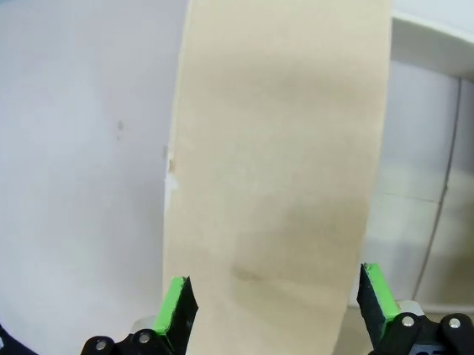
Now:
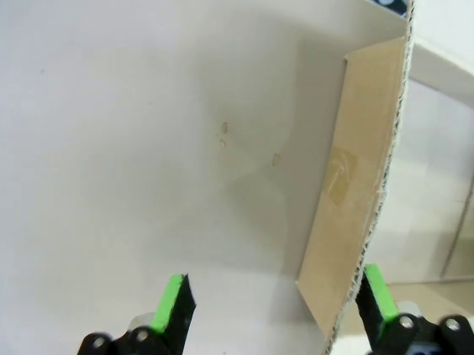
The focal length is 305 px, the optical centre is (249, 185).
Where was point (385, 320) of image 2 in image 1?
on the gripper
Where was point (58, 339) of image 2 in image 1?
[31, 304]
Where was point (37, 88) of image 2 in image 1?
[13, 104]
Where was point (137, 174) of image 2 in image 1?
[66, 165]
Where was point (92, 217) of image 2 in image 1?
[43, 201]
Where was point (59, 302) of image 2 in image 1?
[29, 271]
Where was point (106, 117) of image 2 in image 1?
[48, 122]
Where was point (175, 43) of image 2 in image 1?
[87, 58]
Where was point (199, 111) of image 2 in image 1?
[103, 111]
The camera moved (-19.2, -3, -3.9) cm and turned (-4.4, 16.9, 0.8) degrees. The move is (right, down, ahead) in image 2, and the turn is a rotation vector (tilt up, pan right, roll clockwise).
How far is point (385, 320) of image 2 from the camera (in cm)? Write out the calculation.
Match in image 1: it moves with the camera, so can't triangulate
Estimated depth: about 9.4 cm
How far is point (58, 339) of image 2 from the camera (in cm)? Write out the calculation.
Match in image 1: (31, 304)
Lens distortion: too large to triangulate
Estimated depth: about 30.8 cm
